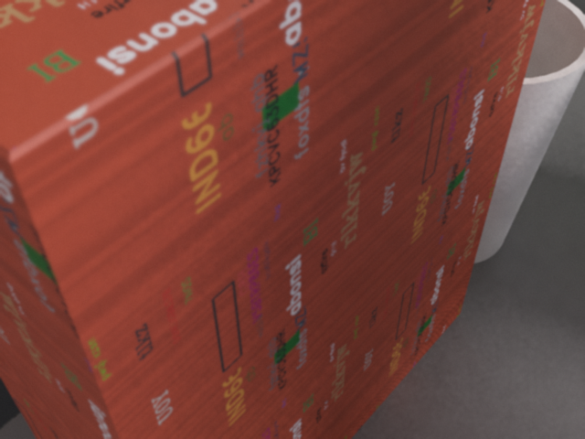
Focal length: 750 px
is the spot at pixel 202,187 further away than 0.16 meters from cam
no
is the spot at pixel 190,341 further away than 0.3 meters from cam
no
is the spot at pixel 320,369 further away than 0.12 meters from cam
yes
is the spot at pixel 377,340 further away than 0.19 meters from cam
yes
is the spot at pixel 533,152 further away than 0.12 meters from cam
yes
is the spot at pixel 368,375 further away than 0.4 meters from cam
no
